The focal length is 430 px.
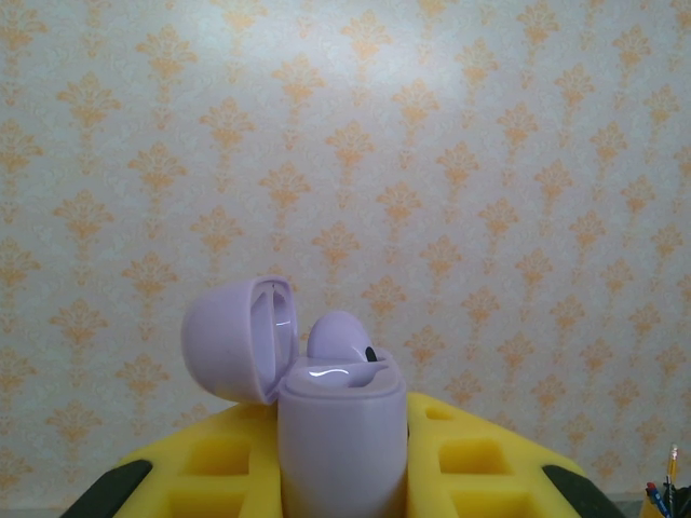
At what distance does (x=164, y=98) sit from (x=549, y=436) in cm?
71.0

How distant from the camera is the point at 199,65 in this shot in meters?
0.462

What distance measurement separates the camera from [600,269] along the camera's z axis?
0.616 meters

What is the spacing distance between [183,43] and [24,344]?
1.249ft

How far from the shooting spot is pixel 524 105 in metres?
0.546

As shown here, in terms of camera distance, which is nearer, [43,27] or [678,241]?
[43,27]

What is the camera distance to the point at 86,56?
0.440 meters

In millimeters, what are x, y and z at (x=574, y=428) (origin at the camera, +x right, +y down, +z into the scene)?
(368, 265, 661)

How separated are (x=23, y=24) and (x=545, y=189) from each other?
0.633 meters

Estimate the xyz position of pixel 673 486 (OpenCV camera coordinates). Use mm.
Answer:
(394, 268, 500)

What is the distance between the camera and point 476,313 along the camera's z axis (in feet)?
1.929

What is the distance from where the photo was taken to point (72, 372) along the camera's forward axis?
0.493 meters

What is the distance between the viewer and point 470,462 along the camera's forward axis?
6.8 cm

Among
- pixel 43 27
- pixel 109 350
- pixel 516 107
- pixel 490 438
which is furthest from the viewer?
pixel 516 107

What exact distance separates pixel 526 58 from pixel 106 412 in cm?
68.2

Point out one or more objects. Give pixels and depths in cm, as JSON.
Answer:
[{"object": "lilac case", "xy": [343, 444], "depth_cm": 5.7}]

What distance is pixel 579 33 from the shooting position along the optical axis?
0.543m

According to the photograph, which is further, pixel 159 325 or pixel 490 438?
pixel 159 325
